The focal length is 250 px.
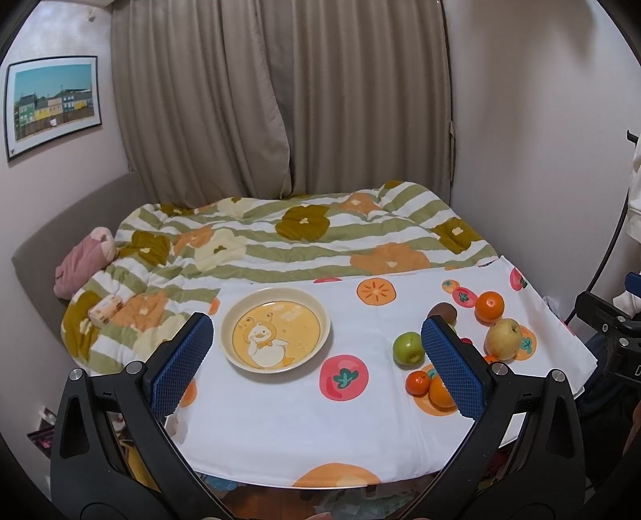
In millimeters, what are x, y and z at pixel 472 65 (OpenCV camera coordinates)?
(831, -965, 855)

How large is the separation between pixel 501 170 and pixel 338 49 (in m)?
1.078

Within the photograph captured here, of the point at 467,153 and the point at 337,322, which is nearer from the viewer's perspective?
the point at 337,322

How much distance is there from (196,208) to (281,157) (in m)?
0.711

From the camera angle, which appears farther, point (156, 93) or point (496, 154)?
point (156, 93)

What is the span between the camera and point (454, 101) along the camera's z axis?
3.804ft

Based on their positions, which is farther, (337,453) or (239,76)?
(239,76)

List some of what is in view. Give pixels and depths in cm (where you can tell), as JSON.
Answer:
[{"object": "flowered striped quilt", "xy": [305, 240], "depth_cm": 104.9}, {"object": "empty yellow duck plate", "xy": [275, 329], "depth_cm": 42.6}, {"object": "pink cushion", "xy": [82, 264]}]

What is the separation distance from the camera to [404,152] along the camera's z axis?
1.409m

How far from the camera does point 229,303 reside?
0.502m

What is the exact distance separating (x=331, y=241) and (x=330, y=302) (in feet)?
1.788

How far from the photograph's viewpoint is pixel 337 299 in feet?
1.608

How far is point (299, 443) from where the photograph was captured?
0.250m

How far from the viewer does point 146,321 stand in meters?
0.676

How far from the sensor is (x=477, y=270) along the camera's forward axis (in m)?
0.513

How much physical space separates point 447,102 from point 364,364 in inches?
59.54

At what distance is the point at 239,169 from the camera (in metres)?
1.405

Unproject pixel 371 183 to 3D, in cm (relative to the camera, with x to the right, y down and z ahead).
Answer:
(33.7, -39.1, 150.7)
